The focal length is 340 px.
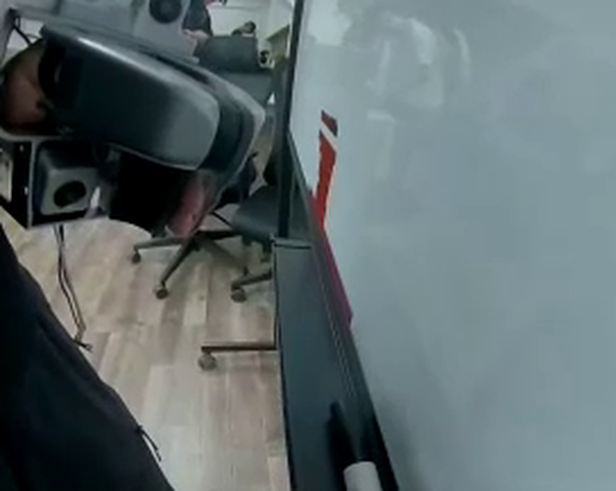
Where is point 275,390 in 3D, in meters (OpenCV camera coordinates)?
(-0.171, 0.684, 1.551)

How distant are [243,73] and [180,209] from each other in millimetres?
1848

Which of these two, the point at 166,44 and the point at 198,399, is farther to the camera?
the point at 198,399

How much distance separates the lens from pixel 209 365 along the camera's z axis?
1.687 meters

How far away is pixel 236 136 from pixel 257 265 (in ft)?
7.010

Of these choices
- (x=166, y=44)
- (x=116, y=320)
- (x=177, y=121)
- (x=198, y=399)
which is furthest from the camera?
(x=116, y=320)

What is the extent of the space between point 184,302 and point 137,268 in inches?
24.33

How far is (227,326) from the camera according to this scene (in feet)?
6.221

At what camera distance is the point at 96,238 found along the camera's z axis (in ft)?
9.393

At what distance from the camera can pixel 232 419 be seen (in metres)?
1.444

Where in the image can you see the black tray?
[304, 365]

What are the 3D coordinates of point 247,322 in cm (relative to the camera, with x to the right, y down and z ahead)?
(-34.3, 42.2, 190.4)

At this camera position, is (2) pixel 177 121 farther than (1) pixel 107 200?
No

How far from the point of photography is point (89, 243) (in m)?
2.826

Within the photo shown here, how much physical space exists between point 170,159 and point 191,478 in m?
1.567

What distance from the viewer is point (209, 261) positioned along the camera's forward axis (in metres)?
2.380

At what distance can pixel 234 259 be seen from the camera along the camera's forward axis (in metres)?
2.239

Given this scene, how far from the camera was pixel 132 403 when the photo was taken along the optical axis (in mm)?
1557
